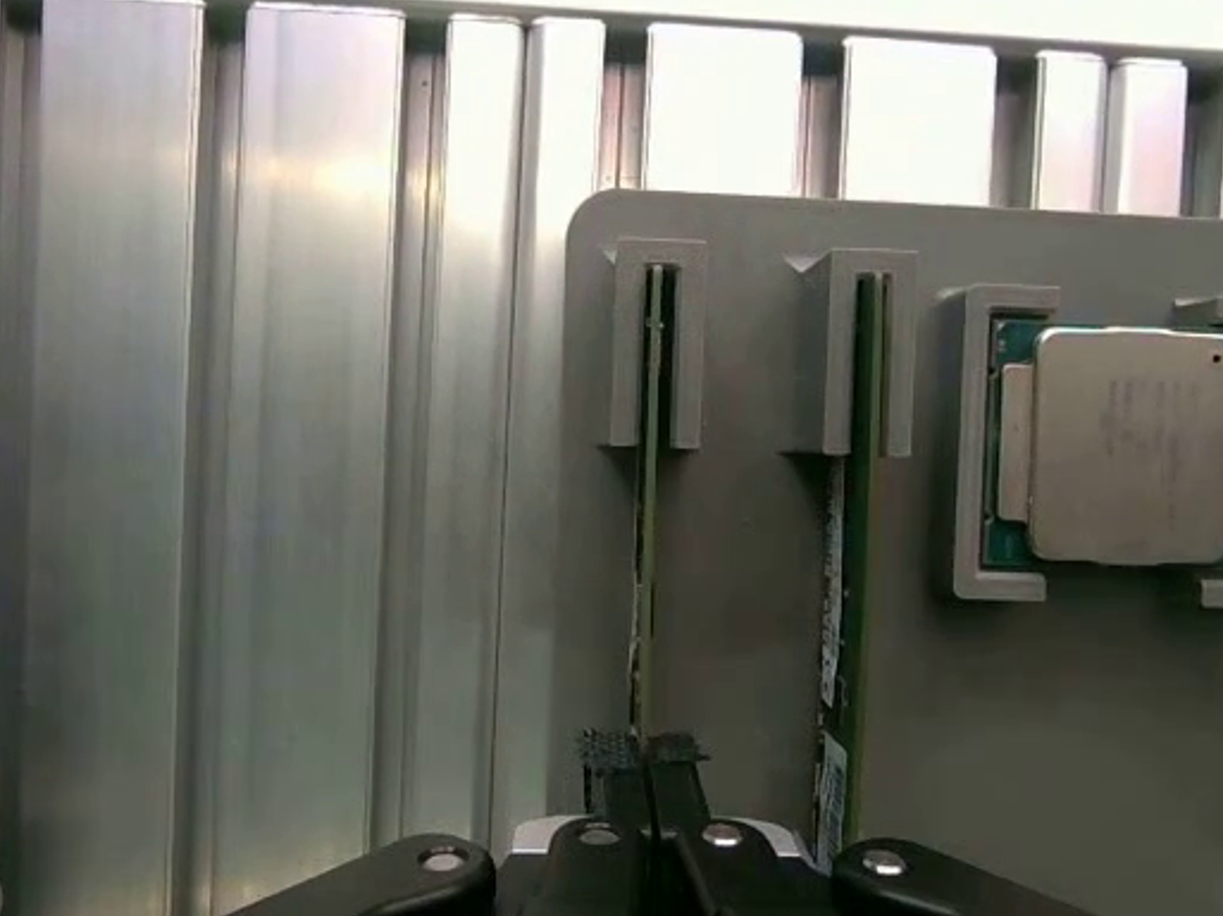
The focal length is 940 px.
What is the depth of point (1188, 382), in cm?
17.1
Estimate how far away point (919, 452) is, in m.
0.182
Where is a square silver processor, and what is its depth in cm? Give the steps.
Position in the image: (1135, 409)
Endpoints: (1130, 565), (1138, 331)
Apparent span = √((1138 − 1130)² + (565 − 331)²) = 234 px
Actual span ≈ 4.3 cm
Depth = focal length × actual span / apparent span = 940 × 4.3 / 234 = 17.3 cm
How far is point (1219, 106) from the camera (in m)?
0.193
